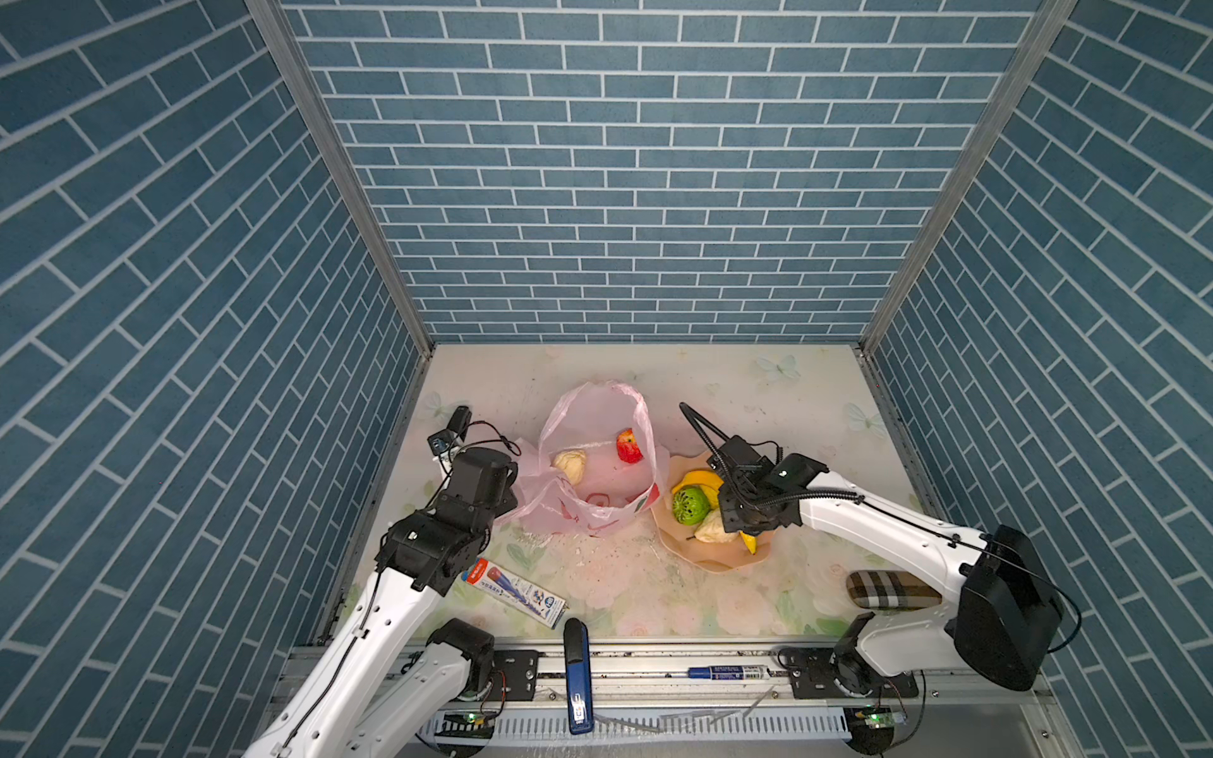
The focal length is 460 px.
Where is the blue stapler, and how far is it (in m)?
(579, 683), 0.713 m
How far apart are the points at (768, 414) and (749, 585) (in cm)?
40.2
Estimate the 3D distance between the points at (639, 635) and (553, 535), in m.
0.239
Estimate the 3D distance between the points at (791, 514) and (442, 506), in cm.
42.6
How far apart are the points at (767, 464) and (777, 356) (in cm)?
61.6
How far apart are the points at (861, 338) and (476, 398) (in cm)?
102.8
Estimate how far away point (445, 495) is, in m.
0.547
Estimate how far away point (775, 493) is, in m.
0.586
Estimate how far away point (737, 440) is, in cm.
67.9
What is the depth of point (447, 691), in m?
0.602
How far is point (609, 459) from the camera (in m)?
1.022
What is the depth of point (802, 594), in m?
0.847
